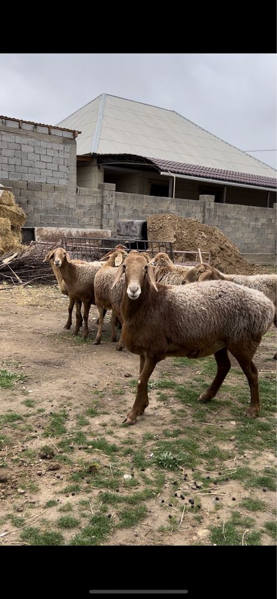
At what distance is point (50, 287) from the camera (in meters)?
13.0

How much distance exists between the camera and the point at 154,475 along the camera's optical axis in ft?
12.5

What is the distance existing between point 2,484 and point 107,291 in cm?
430

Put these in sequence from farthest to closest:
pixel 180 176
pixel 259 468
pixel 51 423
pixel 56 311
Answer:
pixel 180 176
pixel 56 311
pixel 51 423
pixel 259 468

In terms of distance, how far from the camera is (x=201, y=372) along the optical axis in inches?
261

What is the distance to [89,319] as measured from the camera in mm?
9891

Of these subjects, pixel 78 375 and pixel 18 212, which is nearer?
pixel 78 375

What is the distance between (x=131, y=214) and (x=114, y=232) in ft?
3.88

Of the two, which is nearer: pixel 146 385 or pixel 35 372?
pixel 146 385

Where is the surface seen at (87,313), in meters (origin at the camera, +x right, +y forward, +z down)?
(-0.93, 8.40, 0.26)

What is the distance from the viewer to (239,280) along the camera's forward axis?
7.62 meters

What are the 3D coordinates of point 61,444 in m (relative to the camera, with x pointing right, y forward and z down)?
(-0.72, 4.30, 1.35)

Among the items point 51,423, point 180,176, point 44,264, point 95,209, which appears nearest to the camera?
point 51,423

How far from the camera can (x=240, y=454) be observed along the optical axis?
4.24 m

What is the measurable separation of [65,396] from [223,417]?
1865mm

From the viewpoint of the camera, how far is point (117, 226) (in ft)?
52.5

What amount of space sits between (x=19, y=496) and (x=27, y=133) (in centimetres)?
1470

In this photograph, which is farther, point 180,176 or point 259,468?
point 180,176

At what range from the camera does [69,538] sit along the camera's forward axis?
118 inches

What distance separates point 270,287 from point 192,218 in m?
12.0

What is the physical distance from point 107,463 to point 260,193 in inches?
1137

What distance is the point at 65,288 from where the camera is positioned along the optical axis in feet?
30.3

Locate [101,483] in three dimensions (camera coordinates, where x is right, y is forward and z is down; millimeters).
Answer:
(-294, 3656, 1468)
